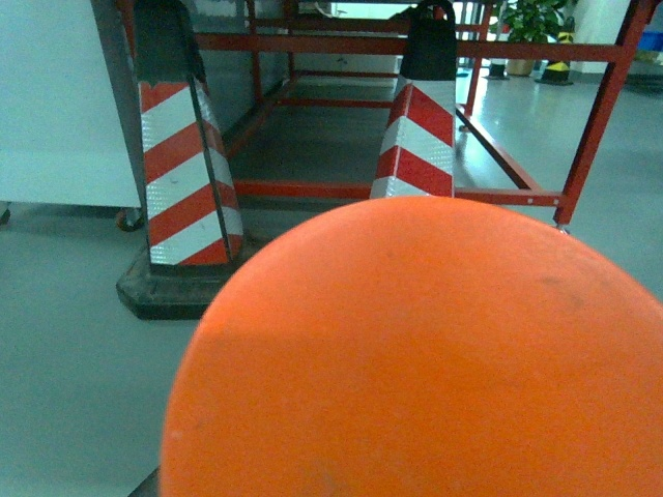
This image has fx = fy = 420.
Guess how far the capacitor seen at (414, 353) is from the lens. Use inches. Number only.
2.7
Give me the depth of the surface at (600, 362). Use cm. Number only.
6.8
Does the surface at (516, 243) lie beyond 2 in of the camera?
yep
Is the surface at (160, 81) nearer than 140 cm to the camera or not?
yep
